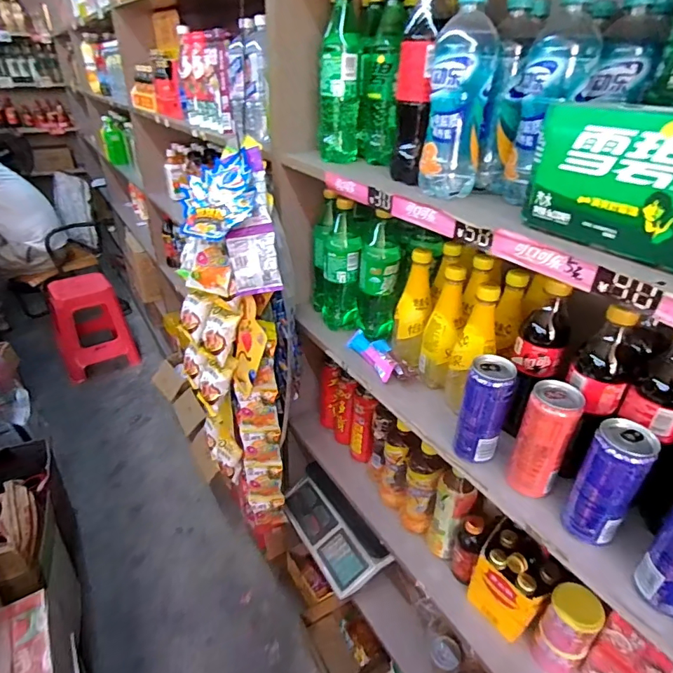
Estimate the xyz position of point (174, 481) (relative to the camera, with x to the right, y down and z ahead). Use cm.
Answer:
(-65.5, 58.7, 180.4)

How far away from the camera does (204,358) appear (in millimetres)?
976

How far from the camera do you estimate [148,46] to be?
153.6 cm

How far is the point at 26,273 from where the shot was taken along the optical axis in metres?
2.272

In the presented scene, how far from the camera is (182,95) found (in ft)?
3.965

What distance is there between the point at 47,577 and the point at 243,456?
61.9 centimetres

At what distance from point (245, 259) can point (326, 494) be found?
699 millimetres

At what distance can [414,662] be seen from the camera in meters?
0.952

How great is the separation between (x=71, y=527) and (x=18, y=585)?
2.111 ft

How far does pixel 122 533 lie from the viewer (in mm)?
1582

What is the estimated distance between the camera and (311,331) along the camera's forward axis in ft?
2.912

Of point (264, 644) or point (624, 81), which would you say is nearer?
point (624, 81)

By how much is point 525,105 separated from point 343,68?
0.294 metres

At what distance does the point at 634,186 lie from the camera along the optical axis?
378mm

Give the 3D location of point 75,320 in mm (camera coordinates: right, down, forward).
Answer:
(-1237, -75, 2107)

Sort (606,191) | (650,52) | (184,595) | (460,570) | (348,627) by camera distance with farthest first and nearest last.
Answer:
1. (184,595)
2. (348,627)
3. (460,570)
4. (650,52)
5. (606,191)

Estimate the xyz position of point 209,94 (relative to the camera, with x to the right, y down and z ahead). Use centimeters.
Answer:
(-30.2, -57.5, 105.6)

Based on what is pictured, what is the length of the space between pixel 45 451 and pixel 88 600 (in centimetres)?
49.4

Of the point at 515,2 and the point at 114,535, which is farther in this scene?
the point at 114,535

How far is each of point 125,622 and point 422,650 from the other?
95.1cm

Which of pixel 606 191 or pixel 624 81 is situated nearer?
pixel 606 191

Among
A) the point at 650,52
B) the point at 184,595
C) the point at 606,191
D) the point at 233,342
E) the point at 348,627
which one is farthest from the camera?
the point at 184,595

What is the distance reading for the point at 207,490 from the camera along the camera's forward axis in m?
1.714
